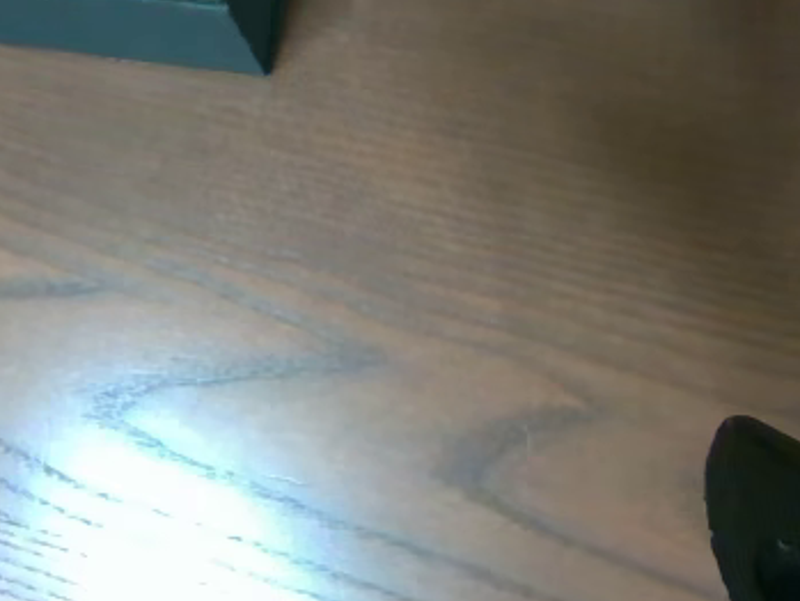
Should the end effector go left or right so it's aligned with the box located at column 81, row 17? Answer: Left
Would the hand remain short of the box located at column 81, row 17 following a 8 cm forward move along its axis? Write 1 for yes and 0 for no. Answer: 1
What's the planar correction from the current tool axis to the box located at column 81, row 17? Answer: Left 9.0 cm and up 2.3 cm
